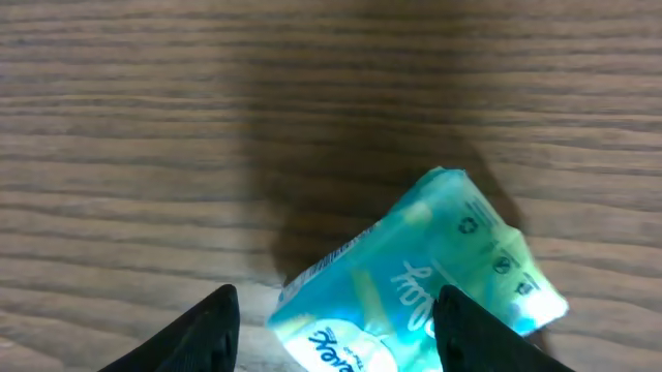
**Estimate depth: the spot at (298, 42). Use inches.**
4.5

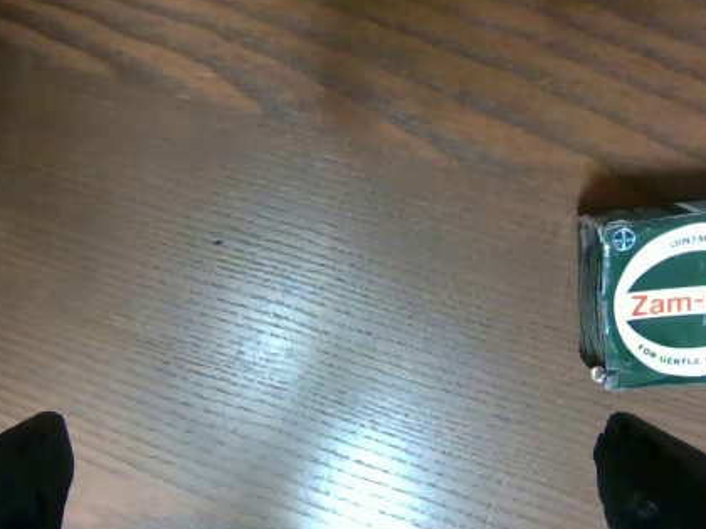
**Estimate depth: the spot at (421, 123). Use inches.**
8.1

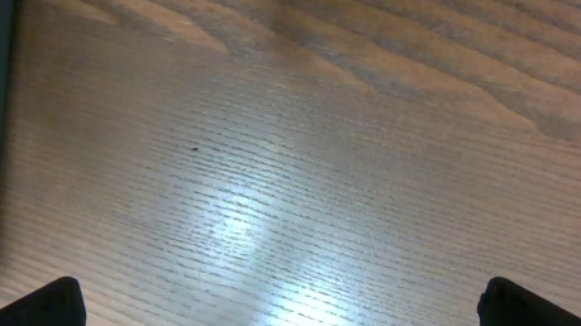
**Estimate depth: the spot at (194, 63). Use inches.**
8.4

